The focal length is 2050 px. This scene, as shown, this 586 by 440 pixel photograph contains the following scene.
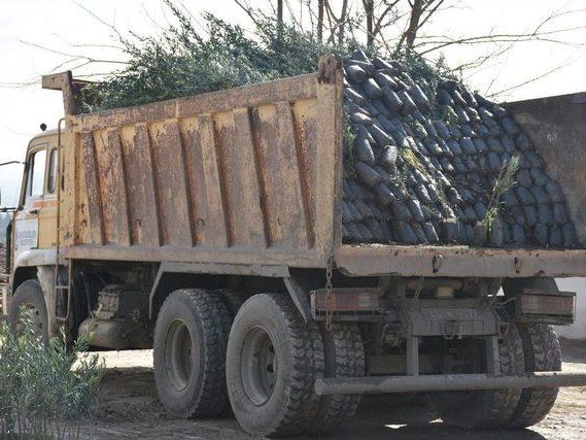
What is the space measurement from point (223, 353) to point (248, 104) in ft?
6.95

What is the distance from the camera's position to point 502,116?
17.2 meters

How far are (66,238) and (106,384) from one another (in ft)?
5.32

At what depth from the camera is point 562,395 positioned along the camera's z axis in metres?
19.1

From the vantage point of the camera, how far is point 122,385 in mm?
20633

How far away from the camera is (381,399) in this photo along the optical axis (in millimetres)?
18252

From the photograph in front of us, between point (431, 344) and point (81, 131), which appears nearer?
point (431, 344)

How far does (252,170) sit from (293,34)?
12.6ft

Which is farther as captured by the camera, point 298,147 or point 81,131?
point 81,131

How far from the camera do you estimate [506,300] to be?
15.6 metres

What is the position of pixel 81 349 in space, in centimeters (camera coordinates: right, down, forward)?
(-138, 85, 1340)

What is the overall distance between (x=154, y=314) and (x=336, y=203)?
496 centimetres

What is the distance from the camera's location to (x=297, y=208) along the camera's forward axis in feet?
47.4

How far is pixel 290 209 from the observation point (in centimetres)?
1458

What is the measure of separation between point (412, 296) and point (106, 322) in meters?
5.02

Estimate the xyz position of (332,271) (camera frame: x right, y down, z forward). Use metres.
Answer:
(0.26, 0.34, 13.71)

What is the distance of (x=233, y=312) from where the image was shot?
1641 cm

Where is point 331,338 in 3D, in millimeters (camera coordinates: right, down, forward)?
(266, 826, 14290)

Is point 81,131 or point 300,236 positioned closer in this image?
point 300,236

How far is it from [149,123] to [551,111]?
3.57 meters

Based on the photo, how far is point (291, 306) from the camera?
576 inches
